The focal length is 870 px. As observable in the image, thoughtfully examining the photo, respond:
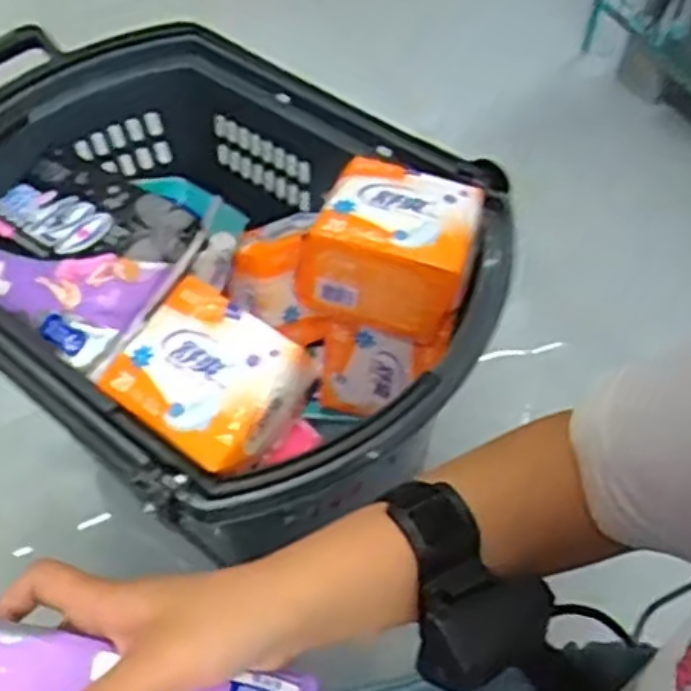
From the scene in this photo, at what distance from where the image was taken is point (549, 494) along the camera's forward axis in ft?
1.417

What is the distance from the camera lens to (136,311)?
2.194 ft

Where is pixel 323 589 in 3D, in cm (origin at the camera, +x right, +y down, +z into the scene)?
(-1.0, 10.5, 37.5)

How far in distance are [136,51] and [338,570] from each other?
2.063 ft

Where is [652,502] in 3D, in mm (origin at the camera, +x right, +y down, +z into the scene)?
(134, 69, 386)

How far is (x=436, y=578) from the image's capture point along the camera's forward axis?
407 mm

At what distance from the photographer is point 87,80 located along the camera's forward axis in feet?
2.748

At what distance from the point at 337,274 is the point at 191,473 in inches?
7.83

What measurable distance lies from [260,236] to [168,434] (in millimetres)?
307

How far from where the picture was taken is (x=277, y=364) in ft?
1.920

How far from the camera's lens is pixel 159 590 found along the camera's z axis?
37.2cm

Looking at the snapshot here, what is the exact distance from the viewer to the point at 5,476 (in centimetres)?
111.2

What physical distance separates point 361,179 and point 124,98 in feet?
1.024

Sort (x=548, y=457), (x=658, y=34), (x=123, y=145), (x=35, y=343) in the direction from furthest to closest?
(x=658, y=34) → (x=123, y=145) → (x=35, y=343) → (x=548, y=457)

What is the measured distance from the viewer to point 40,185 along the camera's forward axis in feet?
2.448

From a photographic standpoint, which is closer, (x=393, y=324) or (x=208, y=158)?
(x=393, y=324)

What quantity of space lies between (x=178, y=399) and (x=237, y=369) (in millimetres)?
46

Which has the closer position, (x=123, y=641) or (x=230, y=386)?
(x=123, y=641)

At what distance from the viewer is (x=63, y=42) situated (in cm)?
267.1

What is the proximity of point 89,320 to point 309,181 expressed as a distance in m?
0.294

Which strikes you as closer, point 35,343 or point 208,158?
point 35,343

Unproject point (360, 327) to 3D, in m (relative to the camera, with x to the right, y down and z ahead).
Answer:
(0.012, -0.015, 0.720)

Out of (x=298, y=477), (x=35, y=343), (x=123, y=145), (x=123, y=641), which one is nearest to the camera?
(x=123, y=641)
